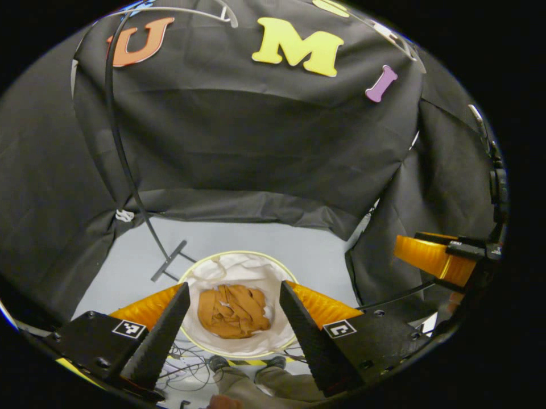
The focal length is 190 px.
| spatial distance the thin black rack pole at x=124, y=165 to the spot at x=170, y=206 | 0.703 metres |
| the thin black rack pole at x=124, y=165 camera distance | 0.333 metres |
| the spot at x=366, y=104 camera range | 0.601 metres |
